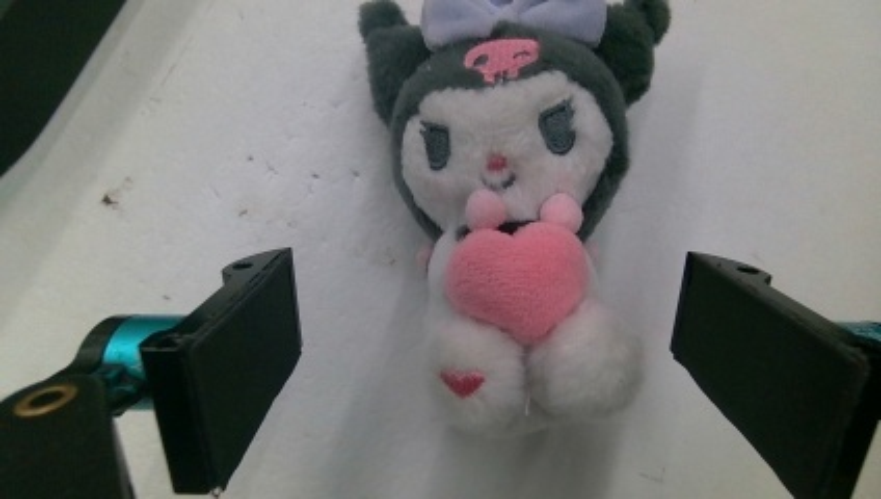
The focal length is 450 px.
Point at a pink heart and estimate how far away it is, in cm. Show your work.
Location: (516, 275)
Edges: (459, 243), (578, 303)
Apparent size = sqrt((578 - 459)^2 + (303 - 243)^2) = 133 px
Physical size: about 2.7 cm
Depth = focal length * physical size / apparent size = 450 * 2.7 / 133 = 9.1 cm
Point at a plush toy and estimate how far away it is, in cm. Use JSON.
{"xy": [505, 84], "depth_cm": 10.1}
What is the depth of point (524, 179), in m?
0.101
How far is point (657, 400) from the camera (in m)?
0.134
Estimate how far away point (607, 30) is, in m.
0.120
